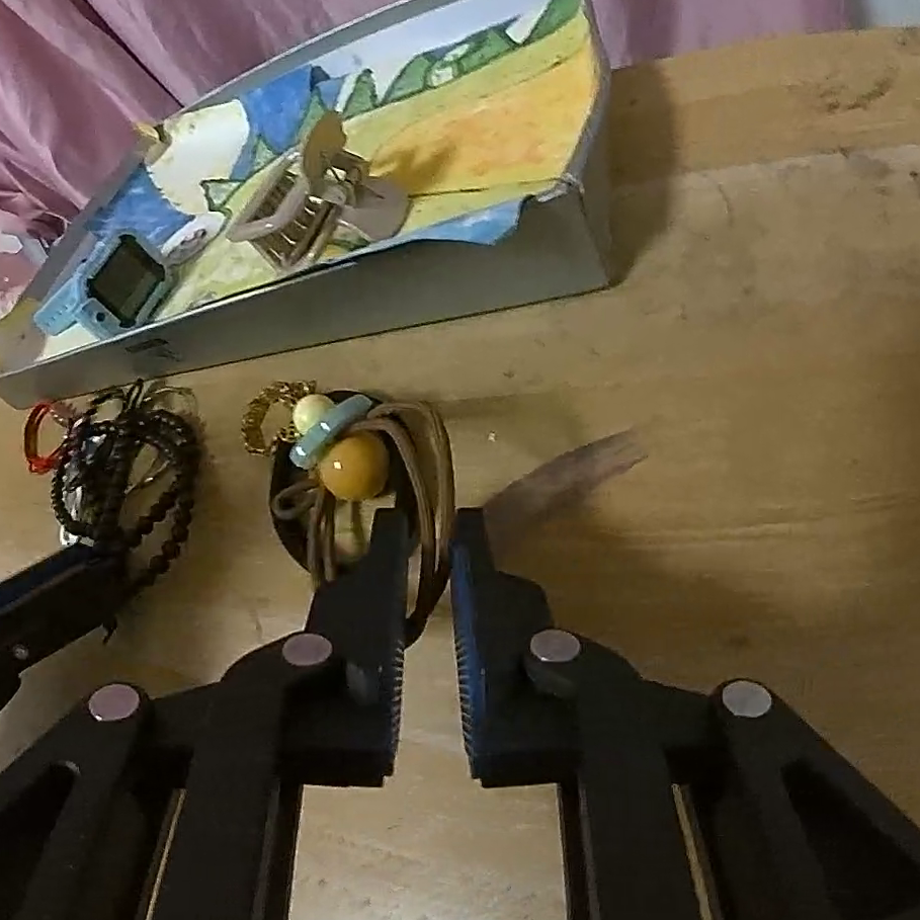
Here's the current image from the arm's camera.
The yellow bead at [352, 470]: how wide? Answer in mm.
17 mm.
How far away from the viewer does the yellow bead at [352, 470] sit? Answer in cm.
15.1 cm.
